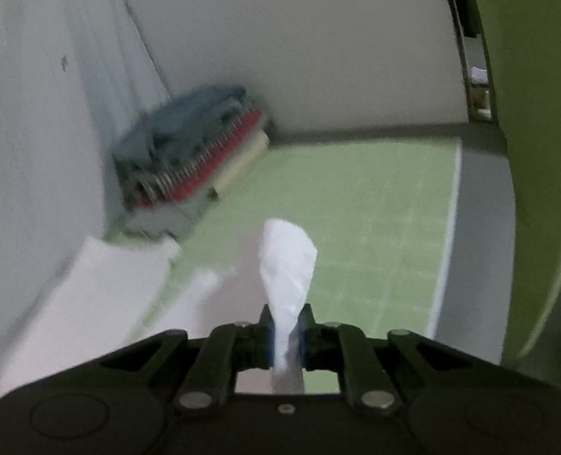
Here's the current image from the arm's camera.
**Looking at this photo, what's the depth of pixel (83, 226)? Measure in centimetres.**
Seen from the camera, pixel (83, 226) lies at a depth of 56.6 centimeters.

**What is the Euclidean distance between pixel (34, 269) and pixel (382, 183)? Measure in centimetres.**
The 3D distance between pixel (34, 269) and pixel (382, 183) comes to 64.4 centimeters.

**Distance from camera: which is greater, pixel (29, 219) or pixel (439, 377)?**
Comparing how far pixel (29, 219) and pixel (439, 377) are from the camera, the farther is pixel (29, 219).

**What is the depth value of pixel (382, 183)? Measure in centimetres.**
By my estimate, pixel (382, 183) is 39.6 centimeters from the camera.

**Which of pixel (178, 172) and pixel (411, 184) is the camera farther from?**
Looking at pixel (178, 172) and pixel (411, 184), the one further back is pixel (178, 172).

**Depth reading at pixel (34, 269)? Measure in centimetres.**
In this image, the depth of pixel (34, 269) is roughly 47.3 centimeters.

